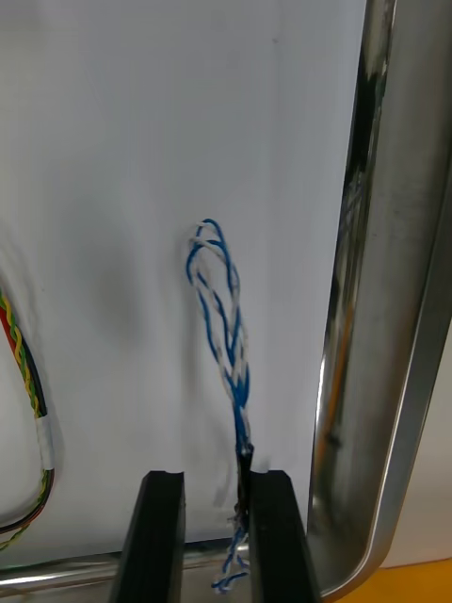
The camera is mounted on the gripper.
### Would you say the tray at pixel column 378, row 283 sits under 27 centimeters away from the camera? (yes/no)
yes

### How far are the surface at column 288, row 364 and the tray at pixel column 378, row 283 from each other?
Looks like 5 centimeters.

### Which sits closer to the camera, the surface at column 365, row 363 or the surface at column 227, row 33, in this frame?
The nearer one is the surface at column 227, row 33.

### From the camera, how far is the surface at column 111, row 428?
That's 14 centimeters.

